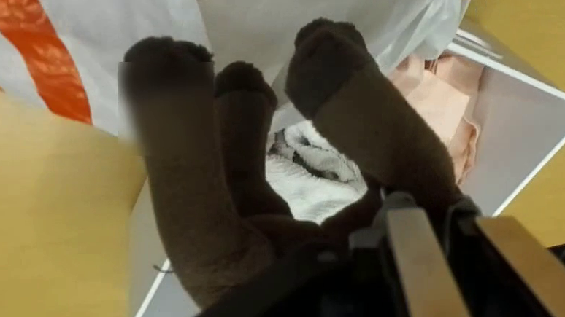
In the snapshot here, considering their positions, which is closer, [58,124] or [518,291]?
[518,291]

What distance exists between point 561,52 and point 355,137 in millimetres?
571

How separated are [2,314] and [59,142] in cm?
28.4

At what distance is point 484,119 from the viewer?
21.72 inches

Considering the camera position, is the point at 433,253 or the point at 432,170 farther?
the point at 432,170

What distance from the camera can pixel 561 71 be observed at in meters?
0.63

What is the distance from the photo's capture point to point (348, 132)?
0.15 metres

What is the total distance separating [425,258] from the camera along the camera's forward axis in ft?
0.36

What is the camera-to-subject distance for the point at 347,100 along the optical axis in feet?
0.48

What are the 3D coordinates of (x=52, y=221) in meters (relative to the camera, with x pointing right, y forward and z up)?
(-0.246, 0.602, -0.067)

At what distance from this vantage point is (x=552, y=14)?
56.9 centimetres

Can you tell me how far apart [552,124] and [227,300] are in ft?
1.53

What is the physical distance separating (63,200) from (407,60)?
0.39 metres

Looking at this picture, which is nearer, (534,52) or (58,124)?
(58,124)

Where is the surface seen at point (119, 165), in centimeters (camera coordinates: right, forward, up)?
(-16.8, 57.1, -0.7)

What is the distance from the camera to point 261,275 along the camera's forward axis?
0.11m

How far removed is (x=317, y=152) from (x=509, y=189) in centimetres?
19.3

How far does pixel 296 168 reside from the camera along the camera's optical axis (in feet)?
1.71

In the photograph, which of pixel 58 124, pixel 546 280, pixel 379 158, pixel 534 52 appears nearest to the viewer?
pixel 546 280

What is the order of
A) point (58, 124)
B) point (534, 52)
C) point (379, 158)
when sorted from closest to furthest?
point (379, 158) < point (58, 124) < point (534, 52)

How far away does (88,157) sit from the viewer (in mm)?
555

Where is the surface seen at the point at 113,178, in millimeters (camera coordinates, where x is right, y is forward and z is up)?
(-177, 581, -21)

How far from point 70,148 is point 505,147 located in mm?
431
